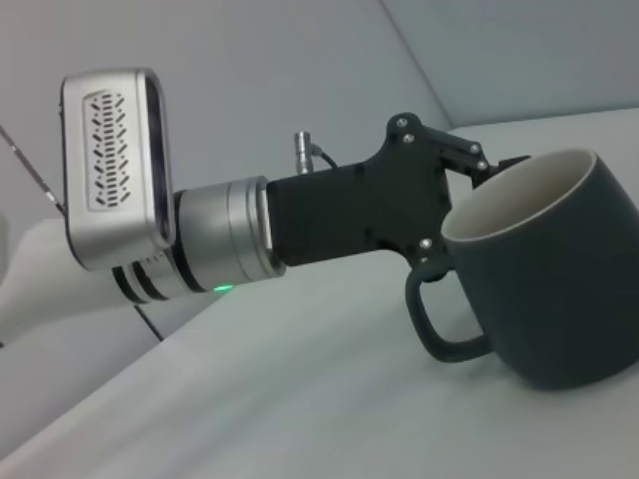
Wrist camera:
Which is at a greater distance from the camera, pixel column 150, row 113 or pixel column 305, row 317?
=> Pixel column 305, row 317 is the farther one.
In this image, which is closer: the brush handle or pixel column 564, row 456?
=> I don't see the brush handle anywhere in the frame.
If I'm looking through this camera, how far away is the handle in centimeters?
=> I'd estimate 46.9 cm.
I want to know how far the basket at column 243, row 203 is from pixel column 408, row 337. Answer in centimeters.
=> I can't find the basket in this picture.
